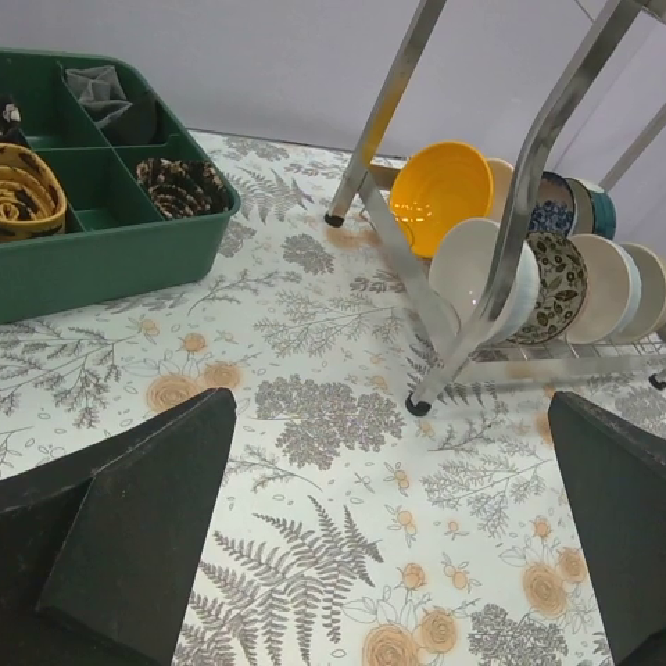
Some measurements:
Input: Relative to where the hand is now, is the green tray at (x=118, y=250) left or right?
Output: left
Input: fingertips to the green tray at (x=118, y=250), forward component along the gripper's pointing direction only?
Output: 0.218 m
